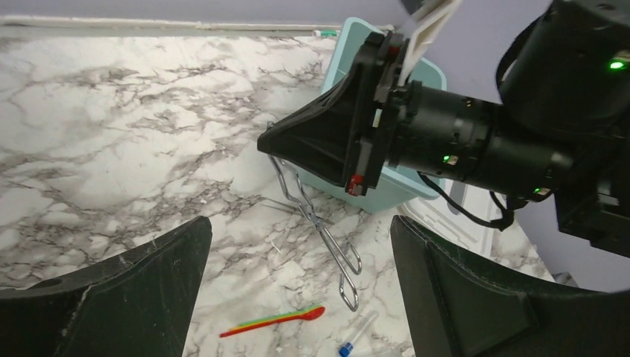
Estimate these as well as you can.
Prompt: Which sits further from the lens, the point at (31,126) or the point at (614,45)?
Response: point at (31,126)

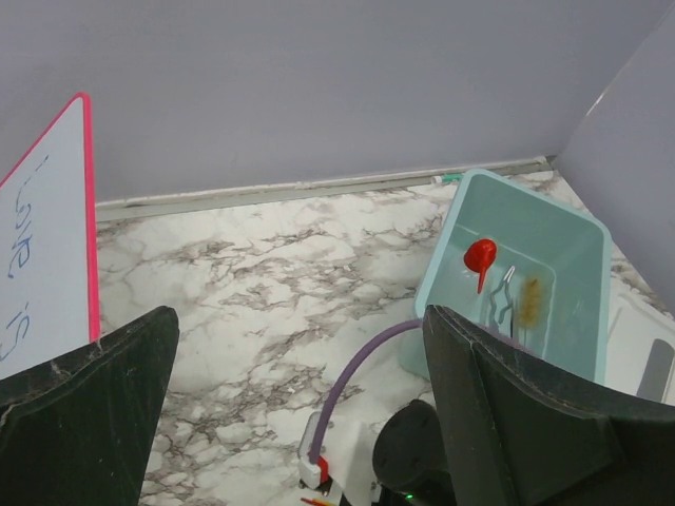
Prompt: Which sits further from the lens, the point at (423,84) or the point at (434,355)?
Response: point at (423,84)

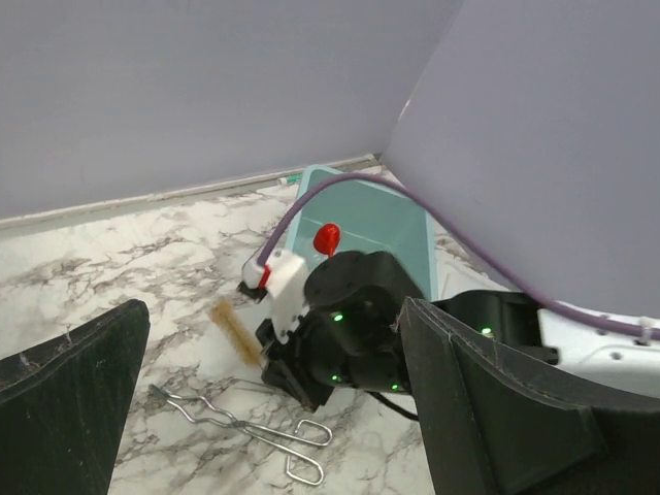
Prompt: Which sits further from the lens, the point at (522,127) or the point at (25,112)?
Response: point at (522,127)

